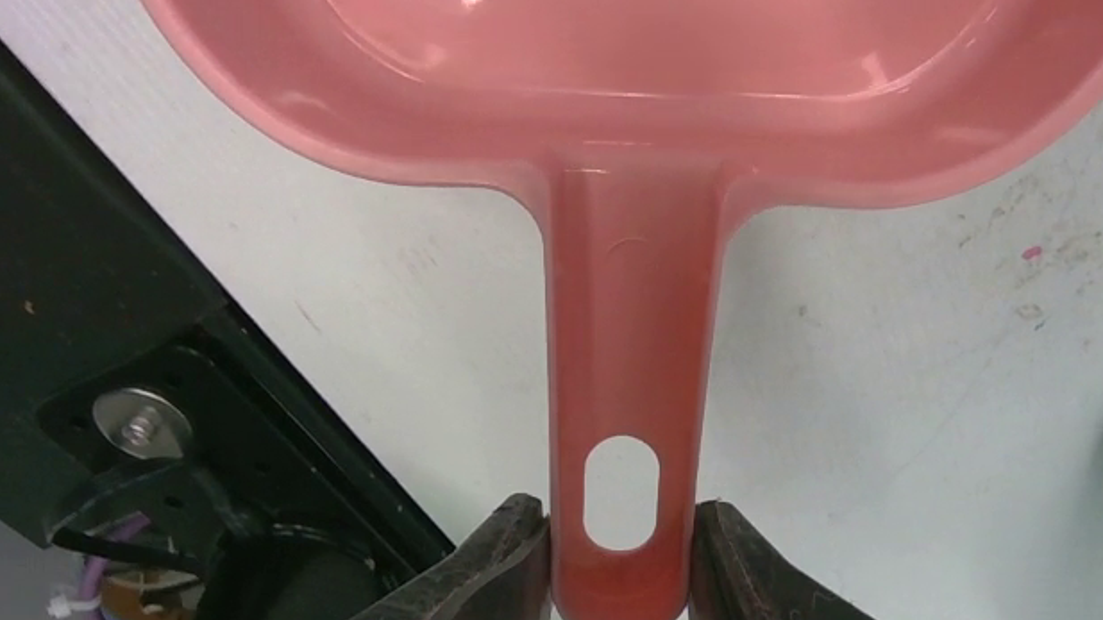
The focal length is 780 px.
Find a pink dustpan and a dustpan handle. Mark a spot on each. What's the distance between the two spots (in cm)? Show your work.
Pink dustpan: at (664, 109), depth ≈ 12.2 cm
Dustpan handle: at (631, 227), depth ≈ 11.2 cm
Gap in the image plane ≈ 2.2 cm
Depth gap = 12.2 - 11.2 = 1.0 cm
Total distance = √(gap in the image plane² + depth gap²) = √(2.2² + 1.0²) = 2.4 cm
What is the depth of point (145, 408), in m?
0.249
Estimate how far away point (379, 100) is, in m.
0.118
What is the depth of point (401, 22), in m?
0.120
